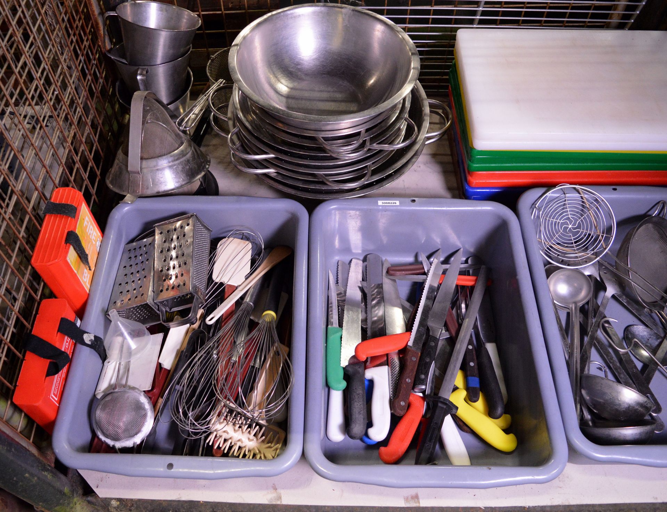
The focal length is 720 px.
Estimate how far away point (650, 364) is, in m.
1.222
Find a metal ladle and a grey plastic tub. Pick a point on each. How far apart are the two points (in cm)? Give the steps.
Metal ladle: at (572, 299), depth ≈ 127.3 cm
Grey plastic tub: at (510, 324), depth ≈ 122.9 cm
Gap across the image ≈ 12.7 cm
Depth gap = 127.3 − 122.9 = 4.4 cm
Total distance = √(gap across the image² + depth gap²) = √(12.7² + 4.4²) = 13.4 cm
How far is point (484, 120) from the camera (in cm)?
126.1
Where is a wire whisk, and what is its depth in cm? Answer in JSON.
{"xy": [258, 366], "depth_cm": 117.3}
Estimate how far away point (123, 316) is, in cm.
120.3
